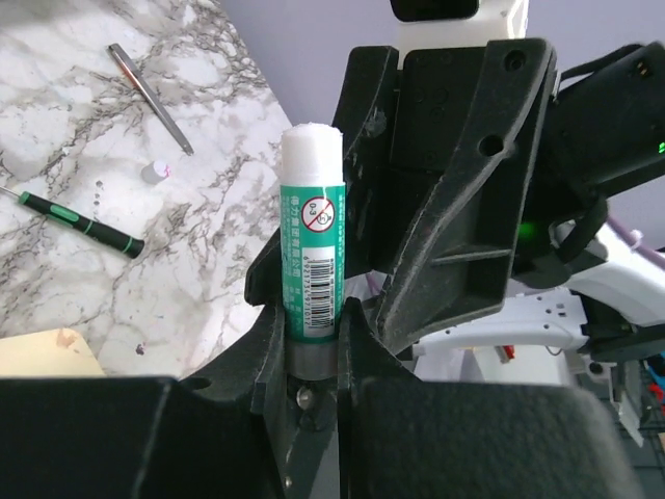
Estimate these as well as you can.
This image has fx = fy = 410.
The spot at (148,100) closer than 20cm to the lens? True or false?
false
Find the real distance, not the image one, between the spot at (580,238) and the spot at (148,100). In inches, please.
17.1in
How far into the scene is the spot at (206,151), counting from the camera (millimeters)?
499mm
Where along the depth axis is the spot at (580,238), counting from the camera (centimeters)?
25.5cm
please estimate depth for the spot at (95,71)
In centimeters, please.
39.8cm
